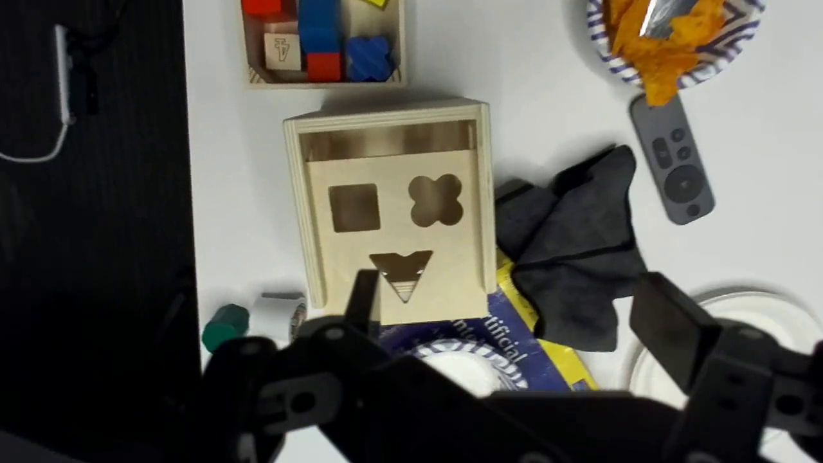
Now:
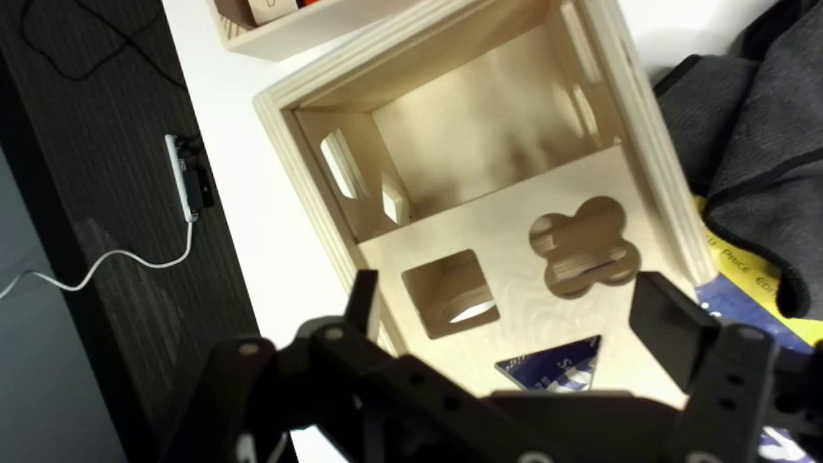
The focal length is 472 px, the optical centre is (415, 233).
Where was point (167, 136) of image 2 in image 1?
[57, 27]
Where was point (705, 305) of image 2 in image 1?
[498, 322]
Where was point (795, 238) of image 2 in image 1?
[548, 297]
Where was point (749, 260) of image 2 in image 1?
[526, 303]
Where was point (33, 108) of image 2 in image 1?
out of view
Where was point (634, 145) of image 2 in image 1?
[482, 246]
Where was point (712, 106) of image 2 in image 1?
[531, 215]
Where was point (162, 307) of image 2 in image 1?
[7, 203]
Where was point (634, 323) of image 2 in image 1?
on the gripper
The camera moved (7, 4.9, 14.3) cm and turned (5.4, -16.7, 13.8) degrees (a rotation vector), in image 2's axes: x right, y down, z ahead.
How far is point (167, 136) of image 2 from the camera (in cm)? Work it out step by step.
Same point in image 1: (57, 27)
Lens distortion: small
Without the rotation = (57, 27) rotated by (-5.4, 16.7, -13.8) degrees = (219, 165)
Disparity in x = 219 - 167 = 52 px
Pixels from centre = 219 - 415 = -196 px
Depth = (focal length * move right - pixels from centre * move ahead) / disparity = (472 * 7 - (-196) * 14.3) / 52 = (3304 - (-2802.8)) / 52 = 6106.8 / 52 = 117.4 cm
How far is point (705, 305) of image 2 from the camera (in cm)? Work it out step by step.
Same point in image 1: (498, 322)
Lens distortion: small
Without the rotation = (498, 322) rotated by (-5.4, 16.7, -13.8) degrees = (683, 338)
Disparity in y = 338 - 305 = 33 px
Pixels from centre = 338 - 233 = 105 px
Depth = (focal length * move down - pixels from centre * move ahead) / disparity = (472 * 4.9 - 105 * 14.3) / 33 = (2312.8 - 1501.5) / 33 = 811.3 / 33 = 24.6 cm
